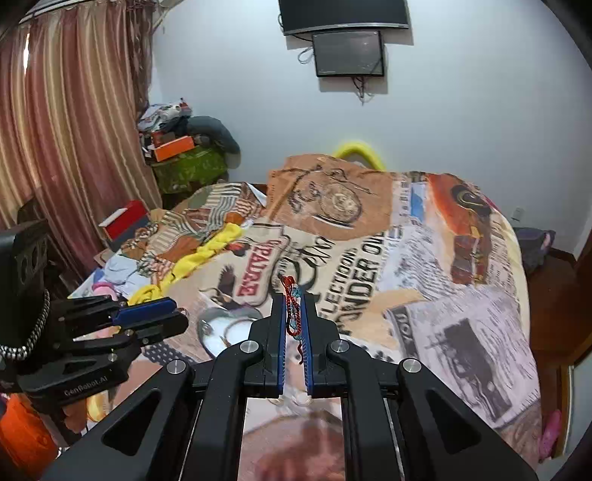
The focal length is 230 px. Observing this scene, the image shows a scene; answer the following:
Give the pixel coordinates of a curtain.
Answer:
[70, 144]

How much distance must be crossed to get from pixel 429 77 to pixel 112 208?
2334mm

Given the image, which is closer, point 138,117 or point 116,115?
point 116,115

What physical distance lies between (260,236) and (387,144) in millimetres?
1095

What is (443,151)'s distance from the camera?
1129mm

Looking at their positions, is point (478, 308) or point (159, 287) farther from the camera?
point (159, 287)

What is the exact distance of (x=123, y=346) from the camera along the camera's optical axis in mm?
107

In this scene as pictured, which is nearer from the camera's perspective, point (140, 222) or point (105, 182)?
point (140, 222)

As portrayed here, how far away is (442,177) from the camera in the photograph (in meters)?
0.679

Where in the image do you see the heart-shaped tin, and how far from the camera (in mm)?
[220,327], 313 mm

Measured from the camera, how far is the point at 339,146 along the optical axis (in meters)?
1.403

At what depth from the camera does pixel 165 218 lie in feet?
3.189

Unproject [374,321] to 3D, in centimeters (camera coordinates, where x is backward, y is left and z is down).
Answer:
(-27.9, -10.2, 10.4)

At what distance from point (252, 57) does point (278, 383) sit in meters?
1.745

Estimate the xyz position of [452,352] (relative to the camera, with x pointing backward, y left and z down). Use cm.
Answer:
(-23.7, -21.3, 15.0)

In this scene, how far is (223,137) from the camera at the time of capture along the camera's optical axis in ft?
5.035

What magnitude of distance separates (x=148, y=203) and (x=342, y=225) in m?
1.688

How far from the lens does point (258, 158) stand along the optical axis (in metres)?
1.697

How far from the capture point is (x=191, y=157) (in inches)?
57.28
